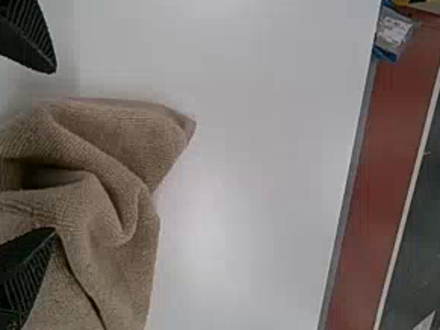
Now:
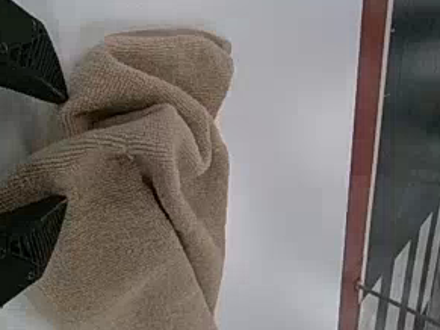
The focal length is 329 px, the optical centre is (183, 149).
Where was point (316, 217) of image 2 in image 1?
[284, 296]
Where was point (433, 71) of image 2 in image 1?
out of view
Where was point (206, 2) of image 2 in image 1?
[172, 90]
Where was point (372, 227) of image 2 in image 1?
[391, 289]
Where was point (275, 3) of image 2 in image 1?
[254, 91]
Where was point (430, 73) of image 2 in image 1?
out of view
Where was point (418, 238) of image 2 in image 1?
out of view
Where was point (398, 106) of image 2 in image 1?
[439, 166]
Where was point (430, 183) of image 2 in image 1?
out of view
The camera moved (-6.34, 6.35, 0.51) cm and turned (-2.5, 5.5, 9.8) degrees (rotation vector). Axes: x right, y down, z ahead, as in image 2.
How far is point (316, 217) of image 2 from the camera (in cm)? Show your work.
Same point in image 1: (284, 296)
Lens distortion: small
Without the rotation = (284, 296) rotated by (2.5, -5.5, -9.8) degrees = (270, 260)
Shift in x = 270 - 316 = -46 px
Pixels from centre = 270 - 183 = 87 px
Depth = (focal length · move right - pixels from centre · move ahead) / shift = (329 · (-6.34) - 87 · 0.51) / (-46) = (-2085.86 - 44.37) / (-46) = -2130.23 / (-46) = 46.3 cm
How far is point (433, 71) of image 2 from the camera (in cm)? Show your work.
Same point in image 1: out of view, so can't triangulate
Depth by eye ≈ 356.1 cm
